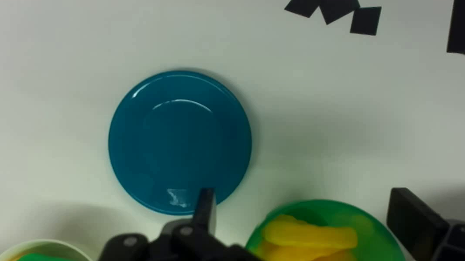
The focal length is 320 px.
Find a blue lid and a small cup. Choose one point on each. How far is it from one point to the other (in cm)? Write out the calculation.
Blue lid: pixel (179, 131), depth ~ 22.0 cm
Small cup: pixel (49, 247), depth ~ 19.3 cm
Offset across the image ~ 10.3 cm
Depth offset = 22.0 - 19.3 = 2.7 cm
Distance = sqrt(offset across the image**2 + depth offset**2) = sqrt(10.3**2 + 2.7**2) = 10.6 cm
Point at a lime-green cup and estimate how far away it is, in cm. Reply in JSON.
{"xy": [377, 252], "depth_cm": 15.6}
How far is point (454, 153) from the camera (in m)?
0.217
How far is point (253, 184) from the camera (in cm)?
22.3
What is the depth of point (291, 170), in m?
0.222
